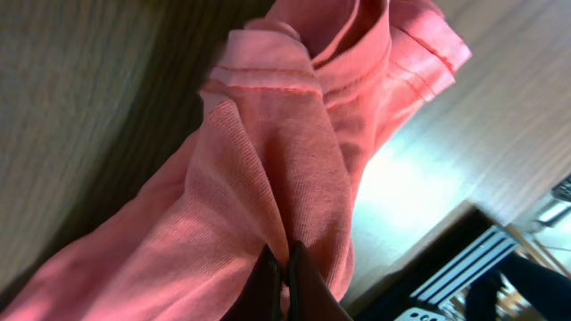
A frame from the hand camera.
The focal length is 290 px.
- Depth reading at the spot at pixel (119,181)? Use centimetres.
- 16.0cm.
- Length of the straight line joining the spot at pixel (381,96) and the spot at pixel (238,152)? Use centimetres.
- 8.9cm.
- Quick one: depth of the spot at pixel (123,22)? Use centimetres.
- 12.2cm.
- Is the spot at pixel (238,152) more than 21cm from where the picture was taken? Write 1 for yes and 0 for no.
- 0
- How far is the spot at pixel (440,83) from me, looking through this camera? Use centimetres.
- 15.8cm.
- Can you tell how far the spot at pixel (381,96) is from the camera? Use centimetres.
- 15.3cm.
